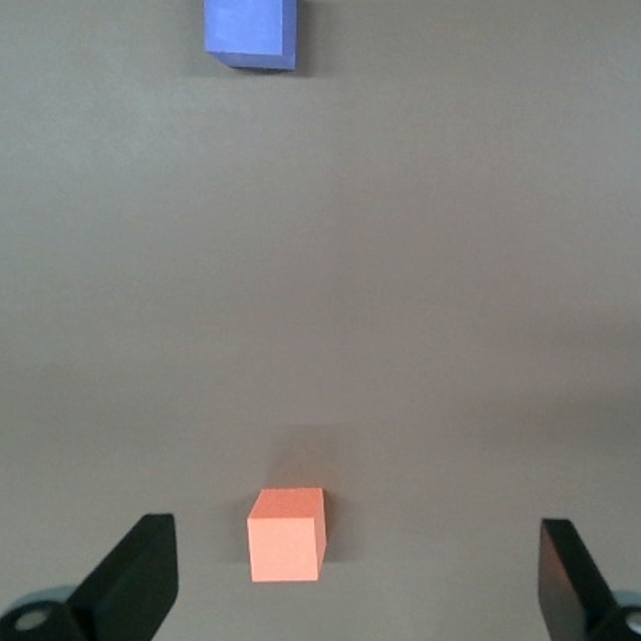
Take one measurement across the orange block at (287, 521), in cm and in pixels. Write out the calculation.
Real span ≈ 8.3 cm
Opposite edges: (287, 488), (287, 581)
Span in pixels = 581 - 488 = 93 px
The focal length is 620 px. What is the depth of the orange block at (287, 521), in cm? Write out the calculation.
Distance from the camera = focal length × real span / span in pixels = 620 × 8.3 / 93 = 55.3 cm
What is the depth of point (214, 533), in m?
0.614
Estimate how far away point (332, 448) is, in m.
0.598
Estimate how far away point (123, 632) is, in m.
0.122
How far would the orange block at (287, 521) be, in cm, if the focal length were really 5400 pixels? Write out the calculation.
Distance from the camera = focal length × real span / span in pixels = 5400 × 8.3 / 93 = 481.9 cm
